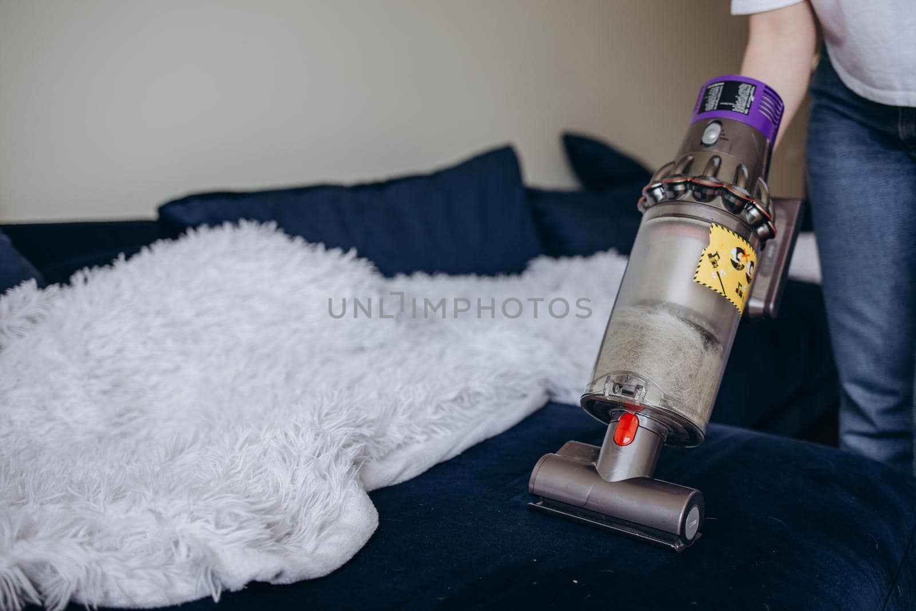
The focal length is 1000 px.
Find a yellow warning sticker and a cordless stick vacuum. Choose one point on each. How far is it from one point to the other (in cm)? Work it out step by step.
Yellow warning sticker: pixel (726, 265), depth ≈ 87.6 cm
Cordless stick vacuum: pixel (679, 317), depth ≈ 85.7 cm
Difference in the image plane ≈ 6.4 cm
Depth difference = 87.6 - 85.7 = 1.9 cm
Straight-line distance = √(difference in the image plane² + depth difference²) = √(6.4² + 1.9²) = 6.7 cm
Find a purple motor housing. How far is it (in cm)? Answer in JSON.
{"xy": [740, 103], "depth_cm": 93.5}
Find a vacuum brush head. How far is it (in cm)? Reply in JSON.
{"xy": [618, 487], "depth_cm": 89.3}
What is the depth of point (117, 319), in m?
1.243
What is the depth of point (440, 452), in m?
1.112
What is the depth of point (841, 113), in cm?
113.4
